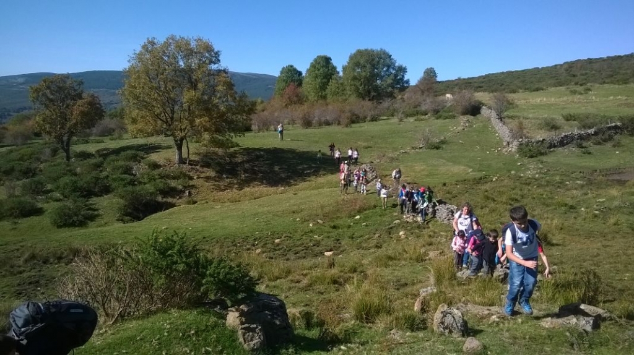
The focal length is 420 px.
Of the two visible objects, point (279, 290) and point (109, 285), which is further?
point (279, 290)

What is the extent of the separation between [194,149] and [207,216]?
52.5ft

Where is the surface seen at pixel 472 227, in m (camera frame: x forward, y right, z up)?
(10.38, 3.85, -1.23)

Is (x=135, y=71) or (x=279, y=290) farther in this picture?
(x=135, y=71)

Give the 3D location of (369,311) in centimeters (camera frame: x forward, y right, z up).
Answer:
(753, 95, -240)

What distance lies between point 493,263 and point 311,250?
272 inches

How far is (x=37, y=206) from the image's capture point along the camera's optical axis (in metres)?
24.2

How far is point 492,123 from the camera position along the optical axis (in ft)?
139

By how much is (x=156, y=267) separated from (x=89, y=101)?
3493 centimetres

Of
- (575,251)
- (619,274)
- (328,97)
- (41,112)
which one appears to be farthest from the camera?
(328,97)

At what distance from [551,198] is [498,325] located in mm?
14617

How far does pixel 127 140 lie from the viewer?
4694 centimetres

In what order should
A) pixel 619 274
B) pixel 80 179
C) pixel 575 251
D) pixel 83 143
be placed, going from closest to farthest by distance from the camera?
1. pixel 619 274
2. pixel 575 251
3. pixel 80 179
4. pixel 83 143

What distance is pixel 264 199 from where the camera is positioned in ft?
82.0

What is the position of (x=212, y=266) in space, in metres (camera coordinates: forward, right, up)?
(7.30, -1.81, -1.55)

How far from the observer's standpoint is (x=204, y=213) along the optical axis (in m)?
22.3

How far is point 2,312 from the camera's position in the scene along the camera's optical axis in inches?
384

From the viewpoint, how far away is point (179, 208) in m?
24.0

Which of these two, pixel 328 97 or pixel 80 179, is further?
pixel 328 97

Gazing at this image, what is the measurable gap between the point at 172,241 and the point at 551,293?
23.0ft

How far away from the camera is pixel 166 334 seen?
5.68 metres

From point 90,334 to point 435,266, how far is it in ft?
25.8

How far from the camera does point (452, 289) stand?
8719mm
